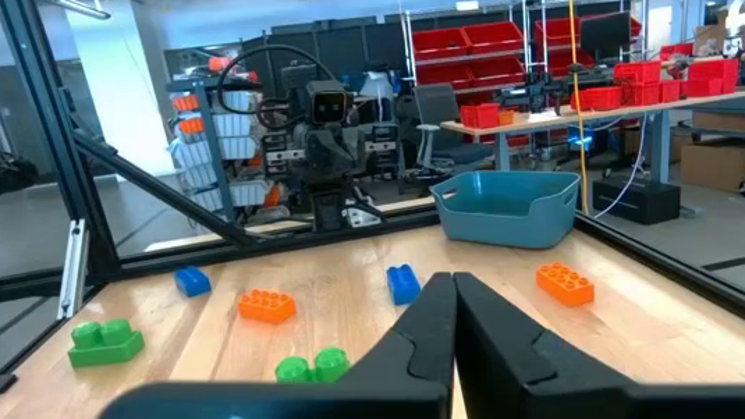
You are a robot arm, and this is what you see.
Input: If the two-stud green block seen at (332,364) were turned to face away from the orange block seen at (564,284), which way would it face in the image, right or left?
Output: Left
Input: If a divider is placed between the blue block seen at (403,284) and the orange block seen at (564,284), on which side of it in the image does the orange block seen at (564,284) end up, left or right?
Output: Right
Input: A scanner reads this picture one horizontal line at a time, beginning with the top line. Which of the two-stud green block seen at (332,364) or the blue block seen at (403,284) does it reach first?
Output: The blue block
